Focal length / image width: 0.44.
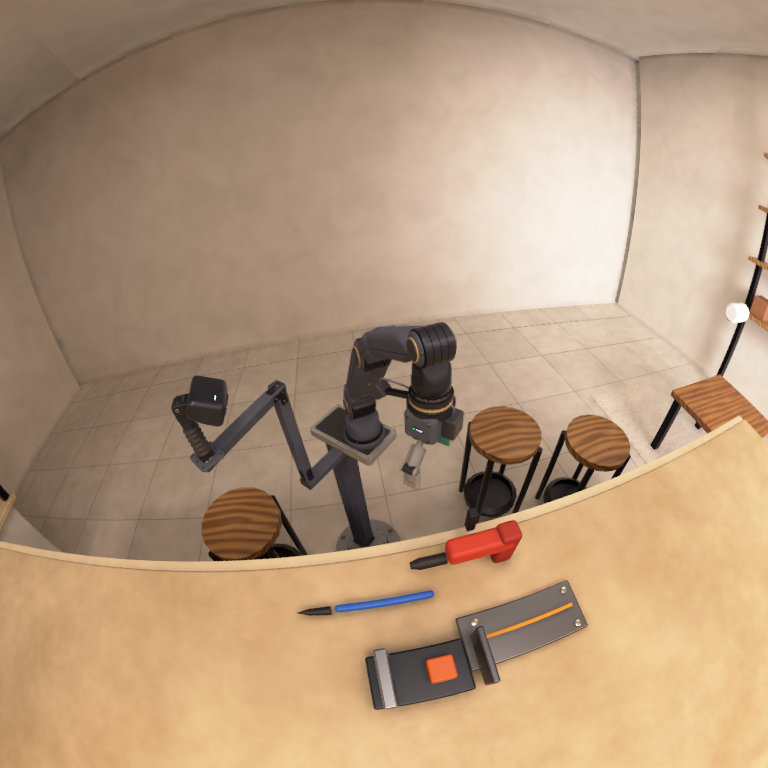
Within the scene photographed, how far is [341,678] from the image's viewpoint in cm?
50.5

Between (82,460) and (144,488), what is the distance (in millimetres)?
1080

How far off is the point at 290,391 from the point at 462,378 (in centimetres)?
152.9

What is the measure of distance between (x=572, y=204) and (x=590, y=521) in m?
3.899

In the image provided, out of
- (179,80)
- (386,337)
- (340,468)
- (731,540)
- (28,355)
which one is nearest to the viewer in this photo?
(386,337)

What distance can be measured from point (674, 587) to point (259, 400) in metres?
1.136

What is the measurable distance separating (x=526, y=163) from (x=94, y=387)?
5.869 m

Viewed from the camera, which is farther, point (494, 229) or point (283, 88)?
point (494, 229)

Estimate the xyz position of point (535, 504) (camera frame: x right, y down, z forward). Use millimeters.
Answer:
(930, 740, 1862)

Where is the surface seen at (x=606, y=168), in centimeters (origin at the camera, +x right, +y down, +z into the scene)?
(272.0, -263.4, 294.9)

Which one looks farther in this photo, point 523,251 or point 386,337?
point 523,251

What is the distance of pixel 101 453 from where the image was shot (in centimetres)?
239.9

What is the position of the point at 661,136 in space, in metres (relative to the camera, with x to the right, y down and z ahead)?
(3.257, -2.905, 2.269)

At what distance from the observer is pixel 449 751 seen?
1.180ft

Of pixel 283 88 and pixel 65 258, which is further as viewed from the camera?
pixel 65 258

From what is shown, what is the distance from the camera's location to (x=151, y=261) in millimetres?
2850

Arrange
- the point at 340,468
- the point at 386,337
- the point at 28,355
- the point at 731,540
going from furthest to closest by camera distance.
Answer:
the point at 28,355 → the point at 340,468 → the point at 731,540 → the point at 386,337

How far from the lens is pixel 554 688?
0.429 metres

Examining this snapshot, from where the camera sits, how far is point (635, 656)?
42.7 cm

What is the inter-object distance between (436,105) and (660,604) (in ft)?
12.302

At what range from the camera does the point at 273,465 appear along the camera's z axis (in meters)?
2.281

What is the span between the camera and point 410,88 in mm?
2337

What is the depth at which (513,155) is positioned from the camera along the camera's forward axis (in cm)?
283.7
